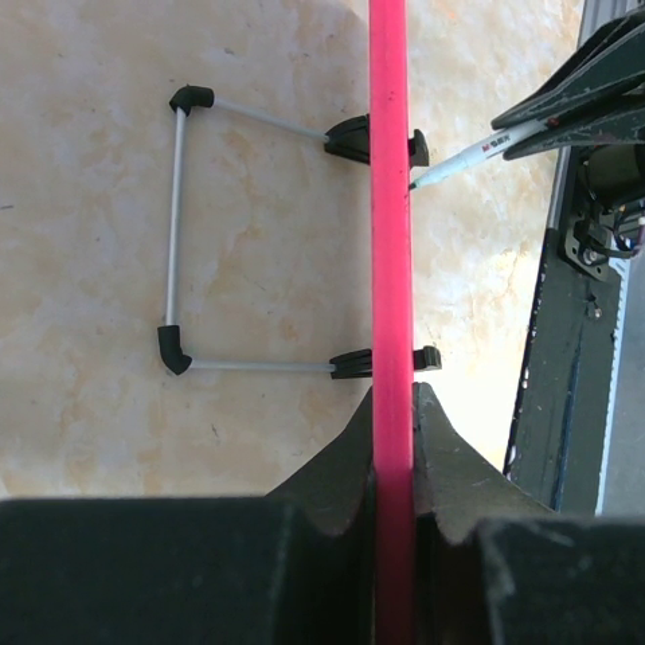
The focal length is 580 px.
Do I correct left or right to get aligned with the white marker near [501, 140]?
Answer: right
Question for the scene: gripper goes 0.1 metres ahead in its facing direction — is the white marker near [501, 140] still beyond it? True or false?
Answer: True.
